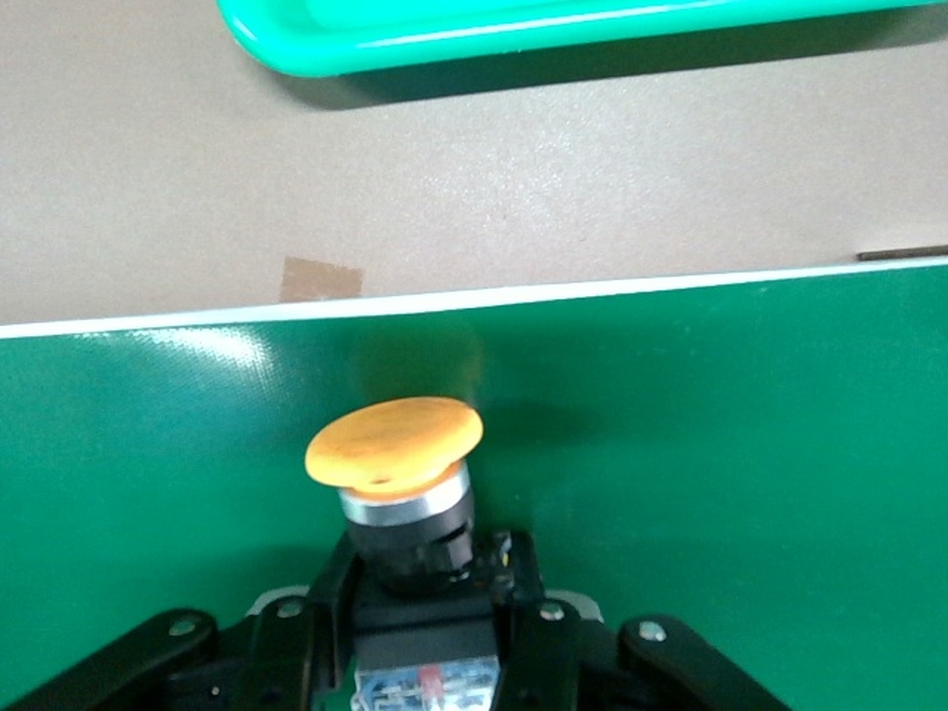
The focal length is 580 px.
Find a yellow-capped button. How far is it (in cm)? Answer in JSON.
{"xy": [390, 451], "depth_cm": 12.4}
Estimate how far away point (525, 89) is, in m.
0.193
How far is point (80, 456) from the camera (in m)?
0.147
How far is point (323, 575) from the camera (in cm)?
13.3
